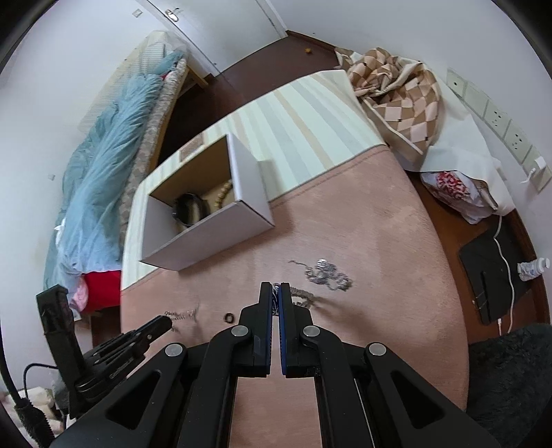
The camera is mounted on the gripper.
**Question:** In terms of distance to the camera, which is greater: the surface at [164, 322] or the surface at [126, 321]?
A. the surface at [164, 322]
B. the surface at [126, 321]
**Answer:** B

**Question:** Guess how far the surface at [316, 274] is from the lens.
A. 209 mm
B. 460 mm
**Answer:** A

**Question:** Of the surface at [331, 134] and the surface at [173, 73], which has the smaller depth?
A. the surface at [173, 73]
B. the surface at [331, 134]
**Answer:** B

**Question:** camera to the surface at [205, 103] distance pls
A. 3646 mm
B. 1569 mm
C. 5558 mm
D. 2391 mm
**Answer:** B

